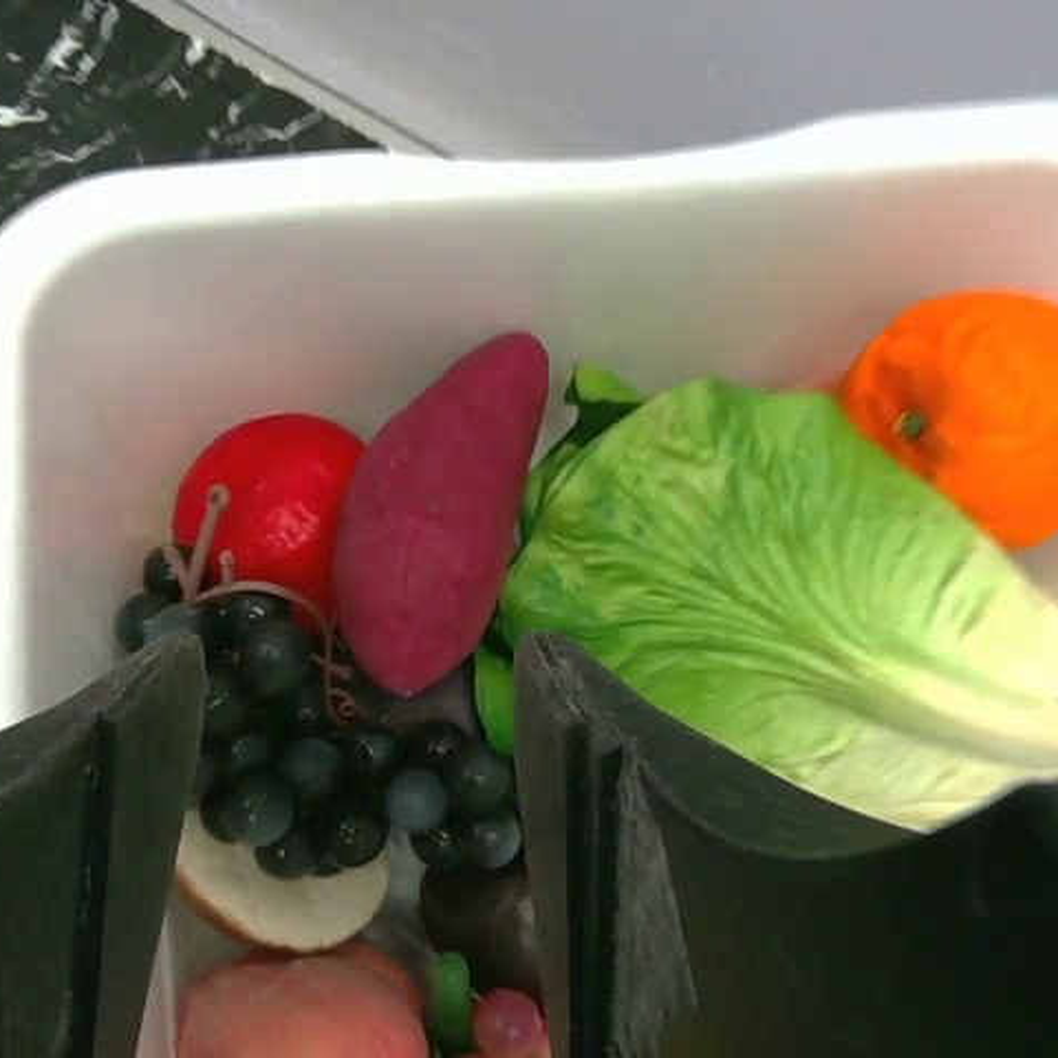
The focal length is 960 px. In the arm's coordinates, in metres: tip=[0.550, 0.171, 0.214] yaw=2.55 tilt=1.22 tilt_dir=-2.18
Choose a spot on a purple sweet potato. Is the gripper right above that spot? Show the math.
Purple sweet potato: at (437, 483)
Going straight down, the gripper lands at: (348, 747)
Error right in the image ≈ 0.022 m
Error up in the image ≈ 0.061 m
Image right, in the arm's axes = (cos(yaw), sin(yaw)) = (cos(2.55), sin(2.55)) = (-0.830, 0.558)
Image up, in the arm's axes = (-sin(yaw), cos(yaw)) = (-0.558, -0.830)
Move = error right * image right + error up * image up = 0.022 * (-0.830, 0.558) + 0.061 * (-0.558, -0.830) = (-0.052, -0.038) m
Target = tip + move = (0.550, 0.171) + (-0.052, -0.038) = (0.498, 0.133) m
Distance to move = sqrt((-0.052)^2 + (-0.038)^2) = 0.064 m
Lined up (within 0.02 m)? 0.064 >= 0.02, so no
